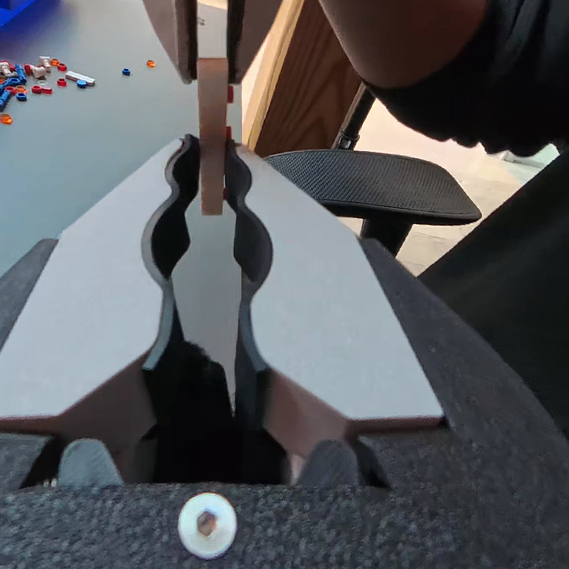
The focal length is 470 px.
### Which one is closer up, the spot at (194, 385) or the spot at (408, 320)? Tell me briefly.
The spot at (408, 320) is closer.

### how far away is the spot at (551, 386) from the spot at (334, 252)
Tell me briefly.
~7.5 inches

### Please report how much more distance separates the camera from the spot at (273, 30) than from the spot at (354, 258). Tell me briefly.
Depth difference is 29.5 inches.

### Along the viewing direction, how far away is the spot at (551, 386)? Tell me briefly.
Maybe 9.7 inches.

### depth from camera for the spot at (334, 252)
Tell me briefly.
3.8 inches.

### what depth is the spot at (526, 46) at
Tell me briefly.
12.4 inches.

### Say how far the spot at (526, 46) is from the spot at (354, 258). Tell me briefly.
~12.0 inches

